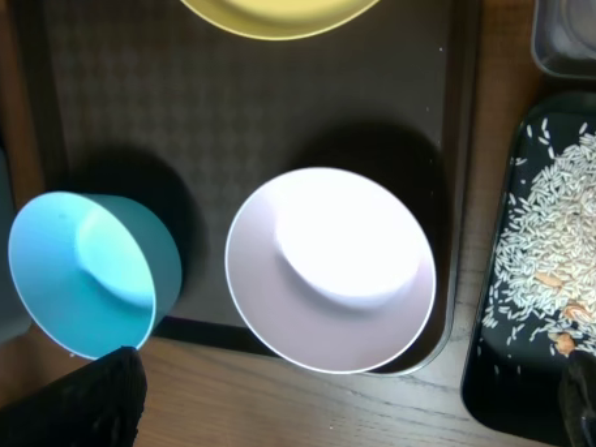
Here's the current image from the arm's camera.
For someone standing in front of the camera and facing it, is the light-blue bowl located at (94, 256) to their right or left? right
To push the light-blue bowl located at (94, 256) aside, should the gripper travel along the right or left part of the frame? left
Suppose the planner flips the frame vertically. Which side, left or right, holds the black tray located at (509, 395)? right
